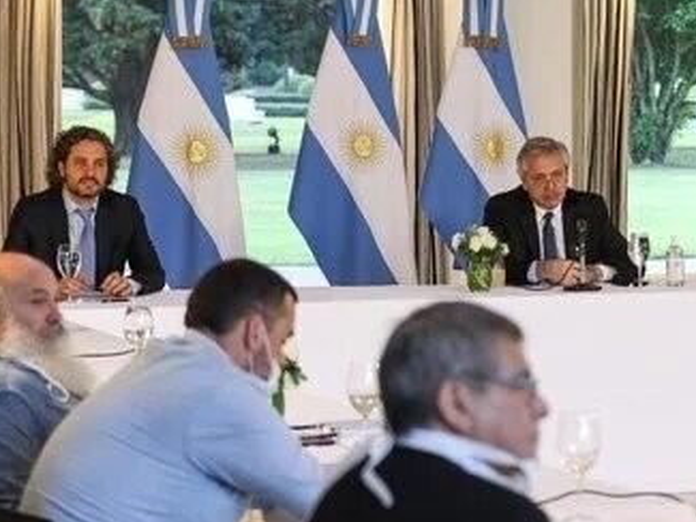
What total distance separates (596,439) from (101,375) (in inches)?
106

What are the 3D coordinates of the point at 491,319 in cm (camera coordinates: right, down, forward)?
(20, 8, 359)

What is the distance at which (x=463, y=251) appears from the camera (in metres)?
9.56

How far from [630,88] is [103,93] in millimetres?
2812

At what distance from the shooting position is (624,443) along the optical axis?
31.4ft

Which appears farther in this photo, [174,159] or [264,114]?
[264,114]

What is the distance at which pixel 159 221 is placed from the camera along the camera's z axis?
11920mm

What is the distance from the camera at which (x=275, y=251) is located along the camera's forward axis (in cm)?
1440

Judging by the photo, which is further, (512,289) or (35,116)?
(35,116)

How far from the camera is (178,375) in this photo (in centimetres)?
463

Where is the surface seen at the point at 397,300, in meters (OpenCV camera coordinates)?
(0.18, 0.15, 9.41)

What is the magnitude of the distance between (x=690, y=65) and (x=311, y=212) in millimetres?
3374

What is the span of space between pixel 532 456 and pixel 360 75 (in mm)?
8656

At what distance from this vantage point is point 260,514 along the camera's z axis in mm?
5140

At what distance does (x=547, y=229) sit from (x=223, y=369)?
551 cm

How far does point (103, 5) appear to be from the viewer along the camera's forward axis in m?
13.7

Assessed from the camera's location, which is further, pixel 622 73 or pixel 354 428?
pixel 622 73

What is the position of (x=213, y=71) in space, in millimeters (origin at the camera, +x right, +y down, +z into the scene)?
(-627, -881, 11950)

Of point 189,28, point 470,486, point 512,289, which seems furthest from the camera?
point 189,28

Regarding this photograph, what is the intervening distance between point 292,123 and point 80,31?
134 centimetres

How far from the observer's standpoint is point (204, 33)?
39.1ft

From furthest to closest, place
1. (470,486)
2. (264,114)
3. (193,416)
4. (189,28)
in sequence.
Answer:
(264,114) → (189,28) → (193,416) → (470,486)

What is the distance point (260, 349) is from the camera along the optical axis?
472 cm
